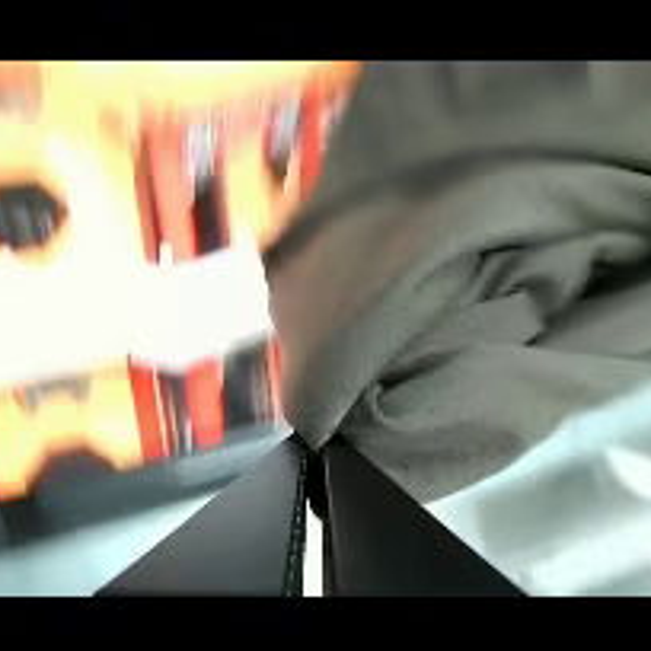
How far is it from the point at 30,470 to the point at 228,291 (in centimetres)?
13.1

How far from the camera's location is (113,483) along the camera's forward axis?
1.269ft

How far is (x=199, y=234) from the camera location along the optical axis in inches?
15.02

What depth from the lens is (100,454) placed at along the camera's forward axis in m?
0.38

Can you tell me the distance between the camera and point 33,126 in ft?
1.12

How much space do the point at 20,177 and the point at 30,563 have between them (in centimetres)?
18.8

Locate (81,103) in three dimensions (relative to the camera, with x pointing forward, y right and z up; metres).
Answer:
(0.349, -0.111, 0.101)

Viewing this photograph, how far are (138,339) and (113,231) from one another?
0.06m

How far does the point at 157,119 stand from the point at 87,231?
0.06 m

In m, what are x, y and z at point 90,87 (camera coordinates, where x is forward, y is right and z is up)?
(0.349, -0.107, 0.109)

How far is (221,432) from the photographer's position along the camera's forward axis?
1.333 feet

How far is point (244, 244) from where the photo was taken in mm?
392

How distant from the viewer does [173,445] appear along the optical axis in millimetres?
397

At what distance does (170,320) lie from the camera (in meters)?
0.38

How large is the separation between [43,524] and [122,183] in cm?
17.4

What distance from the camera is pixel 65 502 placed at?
1.239ft

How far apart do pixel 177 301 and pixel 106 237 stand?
46 millimetres

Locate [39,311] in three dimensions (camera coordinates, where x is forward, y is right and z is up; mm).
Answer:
(358, -134, 7)
